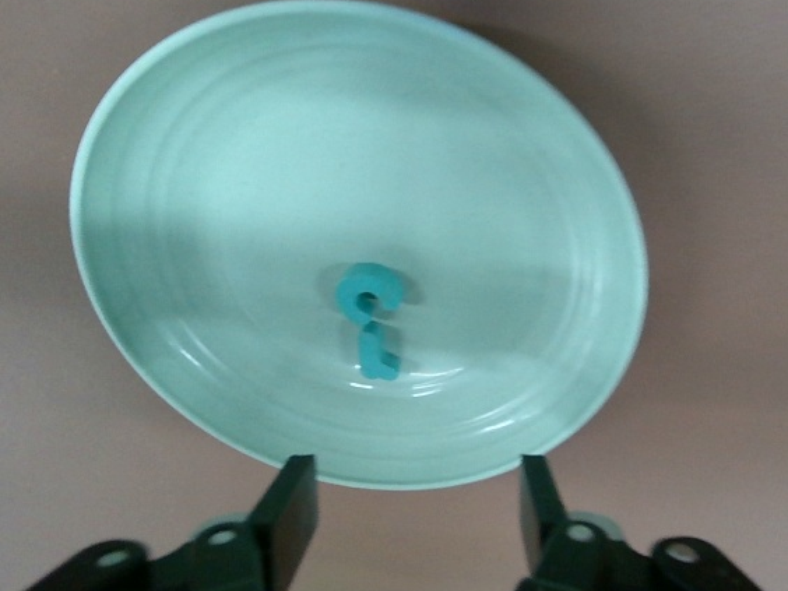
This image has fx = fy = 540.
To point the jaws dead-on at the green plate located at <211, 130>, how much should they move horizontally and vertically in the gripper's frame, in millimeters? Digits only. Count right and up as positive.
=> [-70, 109]
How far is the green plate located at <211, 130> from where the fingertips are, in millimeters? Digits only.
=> 133
